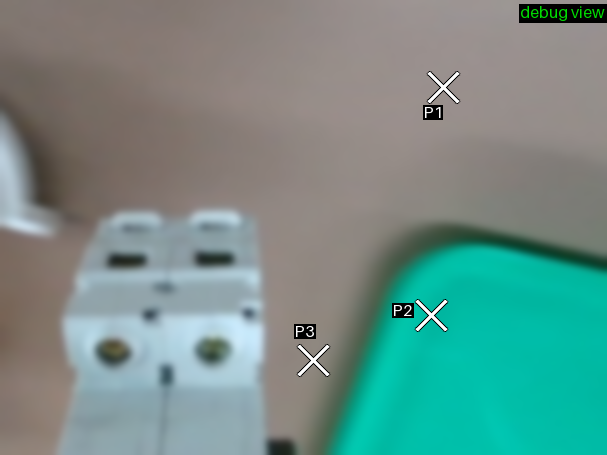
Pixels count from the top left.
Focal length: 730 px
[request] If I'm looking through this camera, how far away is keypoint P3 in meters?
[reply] Estimated at 0.398 m.
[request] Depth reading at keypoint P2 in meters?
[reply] Looks like 0.386 m.
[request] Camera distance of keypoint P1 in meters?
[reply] Depth: 0.336 m.
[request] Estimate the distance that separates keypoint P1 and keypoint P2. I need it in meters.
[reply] Roughly 0.120 m.
